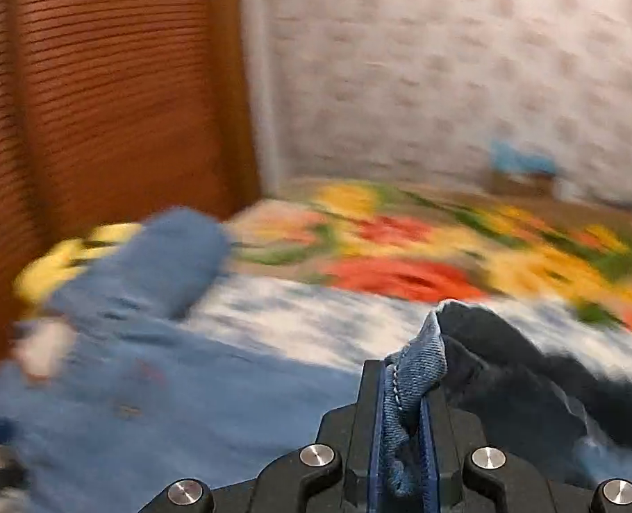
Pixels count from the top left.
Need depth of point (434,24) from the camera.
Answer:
69.5 inches
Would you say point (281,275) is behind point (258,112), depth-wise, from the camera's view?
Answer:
No
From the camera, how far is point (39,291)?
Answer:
26.8 inches
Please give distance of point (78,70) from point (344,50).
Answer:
58.2 inches
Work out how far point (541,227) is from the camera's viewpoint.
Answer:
45.4 inches
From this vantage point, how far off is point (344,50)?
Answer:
79.5 inches
